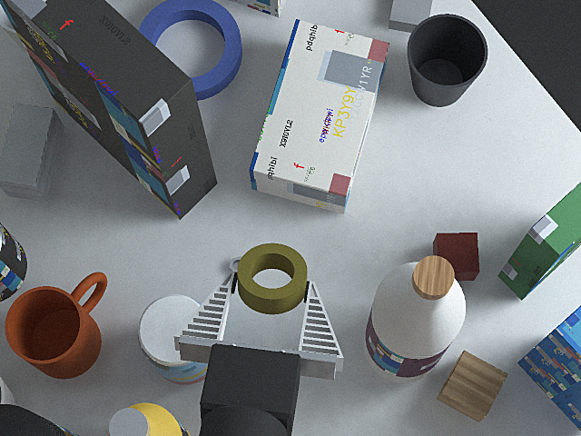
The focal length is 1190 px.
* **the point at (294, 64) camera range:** 46.1 inches.
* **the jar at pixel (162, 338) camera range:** 41.1 inches.
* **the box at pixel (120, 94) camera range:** 36.8 inches.
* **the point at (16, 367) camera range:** 45.6 inches.
